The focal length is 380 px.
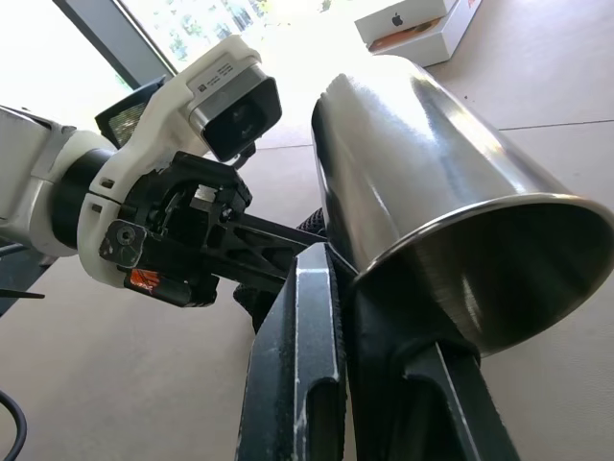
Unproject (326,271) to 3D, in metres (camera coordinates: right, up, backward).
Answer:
(0.004, -0.008, -0.074)

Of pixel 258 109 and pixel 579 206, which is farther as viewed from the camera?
pixel 258 109

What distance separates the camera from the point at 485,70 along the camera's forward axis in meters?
0.28

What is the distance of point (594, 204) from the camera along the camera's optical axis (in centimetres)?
6.7

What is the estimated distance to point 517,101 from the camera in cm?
24.0

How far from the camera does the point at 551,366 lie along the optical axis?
0.440 ft

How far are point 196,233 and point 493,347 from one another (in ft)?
0.37

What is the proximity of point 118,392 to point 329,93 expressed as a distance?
253 mm

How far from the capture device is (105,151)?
6.73 inches

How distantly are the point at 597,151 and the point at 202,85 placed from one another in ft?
0.62

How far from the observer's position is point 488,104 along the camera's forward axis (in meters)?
0.25

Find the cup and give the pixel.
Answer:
[432,183]

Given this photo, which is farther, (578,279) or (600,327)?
(600,327)

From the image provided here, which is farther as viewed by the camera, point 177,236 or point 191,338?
point 191,338

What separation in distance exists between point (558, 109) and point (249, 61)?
0.18 meters

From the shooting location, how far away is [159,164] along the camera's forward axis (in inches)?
6.18

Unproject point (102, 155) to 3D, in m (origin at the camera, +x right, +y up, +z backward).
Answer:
(-0.090, 0.034, -0.168)

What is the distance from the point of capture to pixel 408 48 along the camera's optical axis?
12.83 inches
